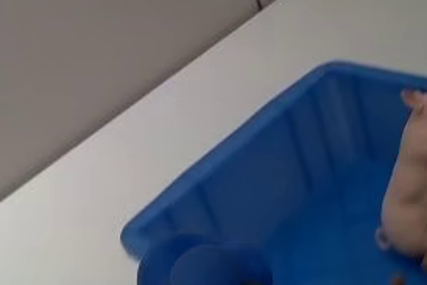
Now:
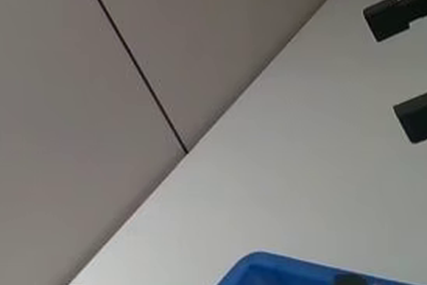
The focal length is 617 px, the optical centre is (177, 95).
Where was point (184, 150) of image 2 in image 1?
[259, 6]
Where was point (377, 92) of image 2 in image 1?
out of view
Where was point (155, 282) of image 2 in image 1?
[220, 107]
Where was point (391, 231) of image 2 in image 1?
out of view
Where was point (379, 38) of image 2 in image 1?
out of view
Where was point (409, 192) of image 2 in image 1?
out of view
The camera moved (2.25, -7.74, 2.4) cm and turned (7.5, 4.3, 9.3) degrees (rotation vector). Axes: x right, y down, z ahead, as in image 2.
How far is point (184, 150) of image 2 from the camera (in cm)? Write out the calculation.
Same point in image 1: (259, 6)
Lens distortion: small
With the camera's turn undone = (259, 6) rotated by (-7.5, -4.3, -9.3) degrees = (203, 79)
Disparity in y = 79 - 150 = -71 px
Pixels from centre = 79 - 95 = -16 px
Depth = (focal length · move down - pixels from centre · move ahead) / disparity = (617 · (-7.74) - (-16) · 2.4) / (-71) = (-4775.58 - (-38.4)) / (-71) = -4737.18 / (-71) = 66.7 cm
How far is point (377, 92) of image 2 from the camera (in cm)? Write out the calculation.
Same point in image 1: out of view, so can't triangulate
Depth ≈ 58.7 cm
